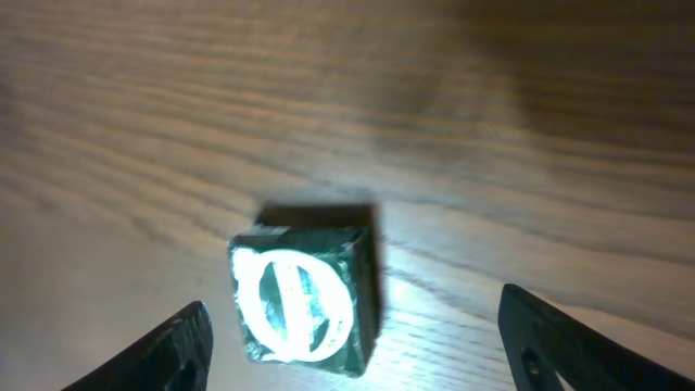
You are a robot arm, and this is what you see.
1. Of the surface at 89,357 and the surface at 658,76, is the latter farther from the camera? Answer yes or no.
no
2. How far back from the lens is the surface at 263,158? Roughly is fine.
17 cm
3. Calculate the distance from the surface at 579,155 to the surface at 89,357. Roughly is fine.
33 cm
